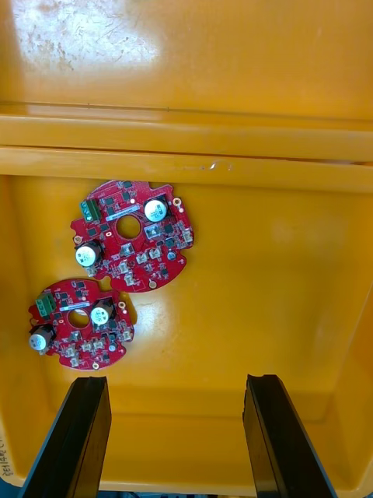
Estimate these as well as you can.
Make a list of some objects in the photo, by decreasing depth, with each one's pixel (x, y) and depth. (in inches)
1. red circuit board: [90, 347]; 10.8 in
2. red circuit board: [148, 261]; 9.5 in
3. yellow plastic bin: [258, 114]; 8.3 in

